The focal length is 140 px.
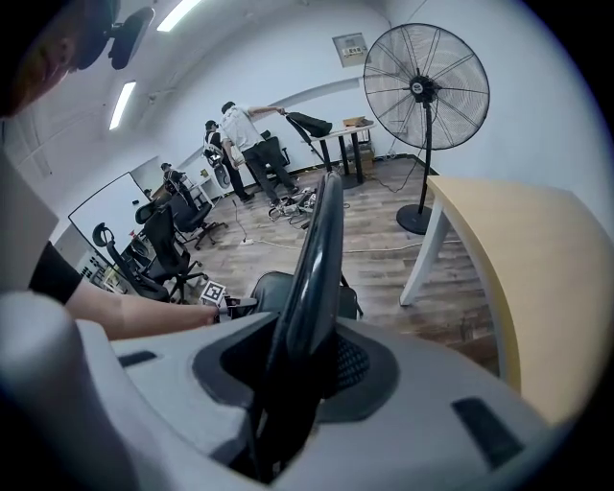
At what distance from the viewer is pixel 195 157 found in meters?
3.02

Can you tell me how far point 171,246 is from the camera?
1199 mm

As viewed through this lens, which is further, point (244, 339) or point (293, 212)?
point (293, 212)

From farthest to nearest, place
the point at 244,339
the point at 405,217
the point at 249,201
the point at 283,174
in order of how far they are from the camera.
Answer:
the point at 249,201 > the point at 283,174 > the point at 405,217 > the point at 244,339

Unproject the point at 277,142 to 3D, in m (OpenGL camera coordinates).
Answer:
(-0.422, 2.079, -2.552)

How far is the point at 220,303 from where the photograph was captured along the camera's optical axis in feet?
1.41

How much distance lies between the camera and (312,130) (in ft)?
4.54

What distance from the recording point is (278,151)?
2564mm

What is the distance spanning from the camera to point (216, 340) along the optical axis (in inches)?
2.54

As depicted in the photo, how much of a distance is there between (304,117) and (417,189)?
1.58m

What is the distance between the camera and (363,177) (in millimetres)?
1963

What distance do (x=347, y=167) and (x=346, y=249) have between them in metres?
1.66

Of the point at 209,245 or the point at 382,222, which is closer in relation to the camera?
the point at 382,222

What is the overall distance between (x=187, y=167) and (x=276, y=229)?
152.37 inches

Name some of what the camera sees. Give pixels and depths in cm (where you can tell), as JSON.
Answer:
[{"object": "pedestal fan", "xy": [427, 90]}, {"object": "backrest", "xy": [313, 268]}, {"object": "seat", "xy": [267, 288], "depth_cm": 53.1}]

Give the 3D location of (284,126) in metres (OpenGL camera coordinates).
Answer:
(-0.274, 2.306, -2.330)

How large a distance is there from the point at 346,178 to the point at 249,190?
230.9 cm

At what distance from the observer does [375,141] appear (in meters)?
2.07
